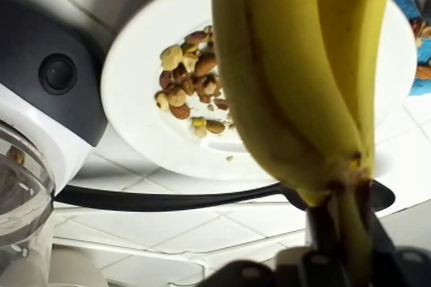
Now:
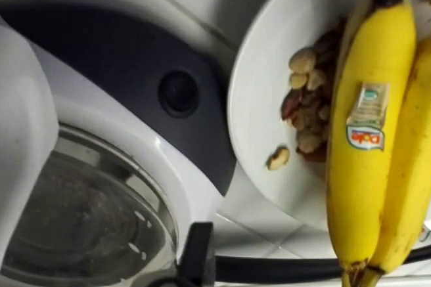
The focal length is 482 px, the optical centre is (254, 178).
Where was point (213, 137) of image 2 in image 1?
[87, 105]
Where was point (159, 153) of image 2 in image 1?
[38, 123]
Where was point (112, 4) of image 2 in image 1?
out of view
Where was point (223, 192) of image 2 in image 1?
[95, 144]
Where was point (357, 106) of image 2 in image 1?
moved
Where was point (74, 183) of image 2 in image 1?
out of view
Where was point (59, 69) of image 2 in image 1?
out of view
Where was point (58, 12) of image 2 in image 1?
out of view
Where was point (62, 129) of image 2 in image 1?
out of view
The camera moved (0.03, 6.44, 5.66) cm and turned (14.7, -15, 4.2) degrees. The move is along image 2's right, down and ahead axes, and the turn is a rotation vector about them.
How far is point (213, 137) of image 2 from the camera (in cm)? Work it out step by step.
Match in image 1: (87, 105)
Lens distortion: small
Without the rotation = (87, 105) rotated by (-14.7, 15, -4.2) degrees = (220, 238)
Shift in y = 238 - 137 = 101 px
Pixels from centre = 238 - 178 = 60 px
Depth = (focal length * move down - pixels from centre * move ahead) / shift = (482 * 6.44 - 60 * 5.66) / 101 = (3104.08 - 339.6) / 101 = 2764.48 / 101 = 27.4 cm
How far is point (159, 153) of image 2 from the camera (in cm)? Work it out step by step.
Match in image 1: (38, 123)
Lens distortion: small
Without the rotation = (38, 123) rotated by (-14.7, 15, -4.2) degrees = (177, 258)
Shift in y = 258 - 153 = 105 px
Pixels from centre = 258 - 178 = 80 px
Depth = (focal length * move down - pixels from centre * move ahead) / shift = (482 * 6.44 - 80 * 5.66) / 105 = (3104.08 - 452.8) / 105 = 2651.28 / 105 = 25.3 cm
